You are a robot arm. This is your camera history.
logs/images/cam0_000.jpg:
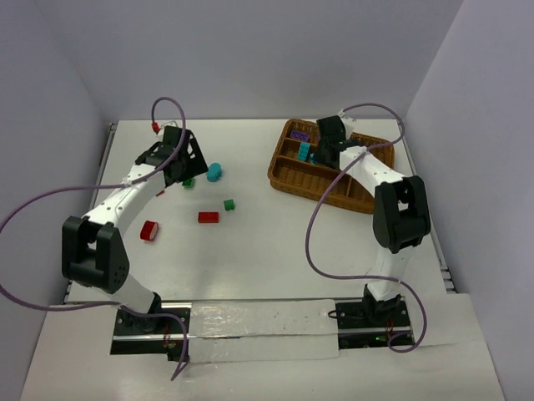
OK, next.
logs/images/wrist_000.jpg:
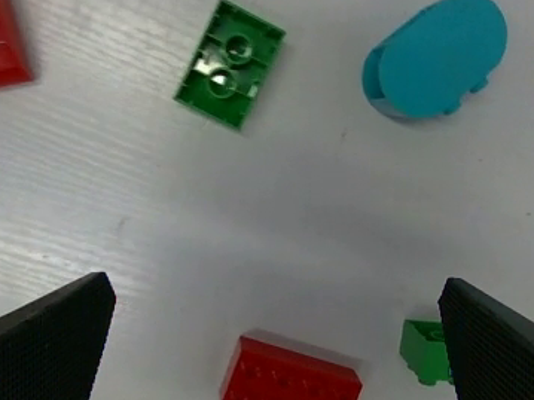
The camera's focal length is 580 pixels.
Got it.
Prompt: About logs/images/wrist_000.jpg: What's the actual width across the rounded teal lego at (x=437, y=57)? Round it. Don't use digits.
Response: Four centimetres

